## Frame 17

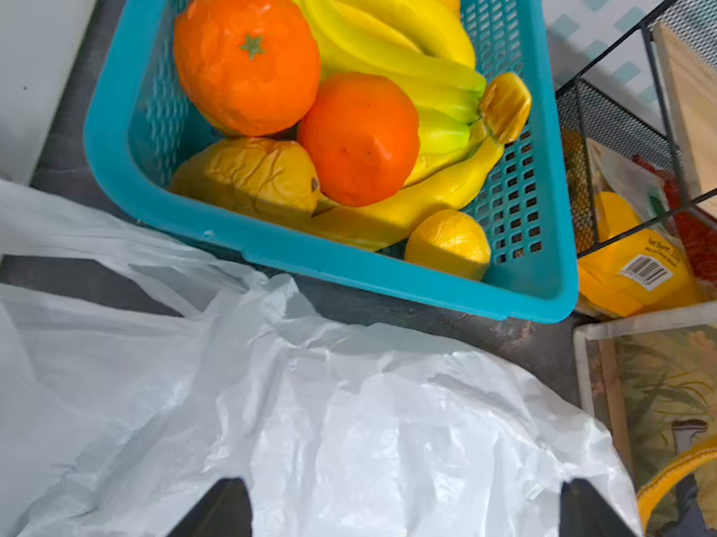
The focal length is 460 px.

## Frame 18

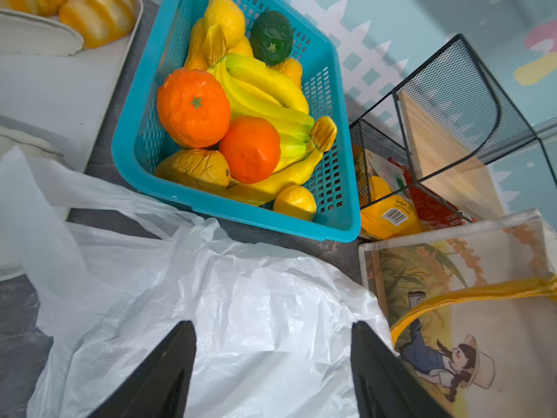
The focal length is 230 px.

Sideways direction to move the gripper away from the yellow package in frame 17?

left

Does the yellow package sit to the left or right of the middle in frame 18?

right

